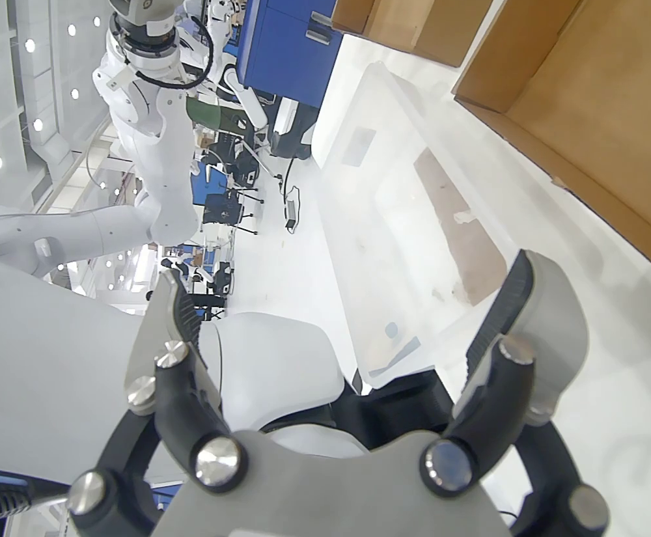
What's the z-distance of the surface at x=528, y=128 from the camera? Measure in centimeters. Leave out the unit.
25.9
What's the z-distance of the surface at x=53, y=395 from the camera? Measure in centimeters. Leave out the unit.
31.4
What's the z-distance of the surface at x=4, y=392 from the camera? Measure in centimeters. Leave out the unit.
28.4
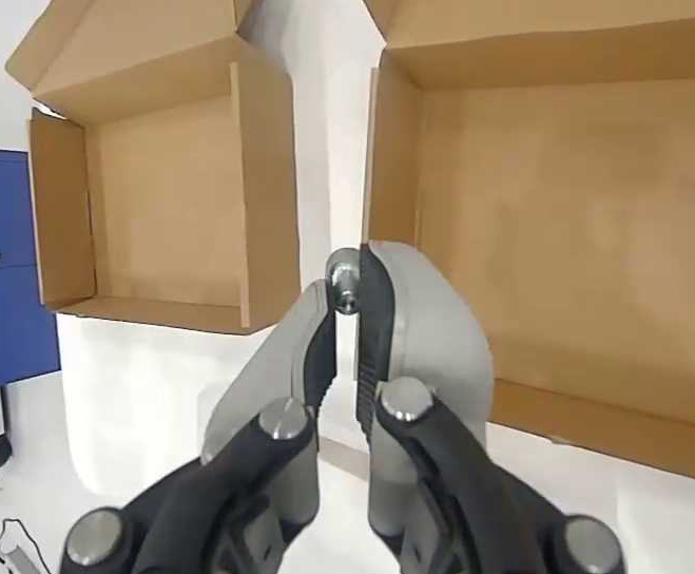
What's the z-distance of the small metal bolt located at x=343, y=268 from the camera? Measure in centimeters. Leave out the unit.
12.9
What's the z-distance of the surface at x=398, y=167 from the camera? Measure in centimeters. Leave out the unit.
34.6
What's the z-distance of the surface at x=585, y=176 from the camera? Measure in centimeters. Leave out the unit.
31.9
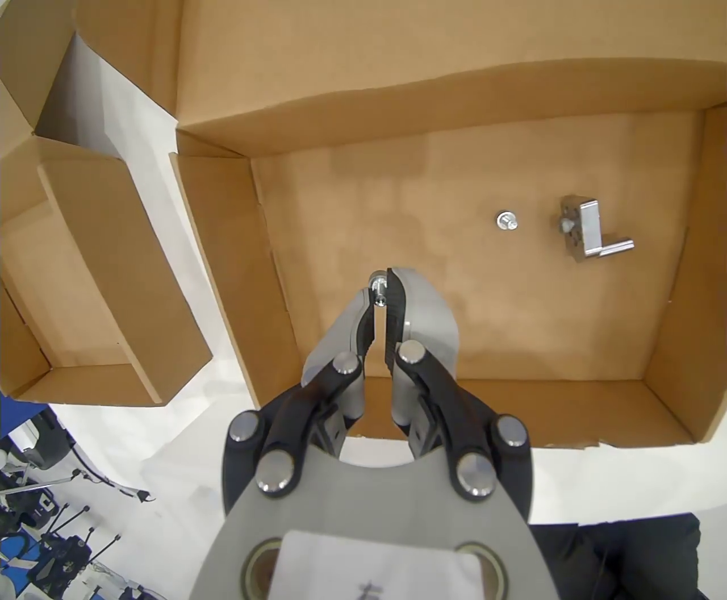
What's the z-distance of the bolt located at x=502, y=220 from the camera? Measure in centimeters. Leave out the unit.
18.7
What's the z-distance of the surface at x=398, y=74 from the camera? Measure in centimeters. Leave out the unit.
11.6
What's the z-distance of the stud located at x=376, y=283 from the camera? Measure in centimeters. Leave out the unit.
12.7
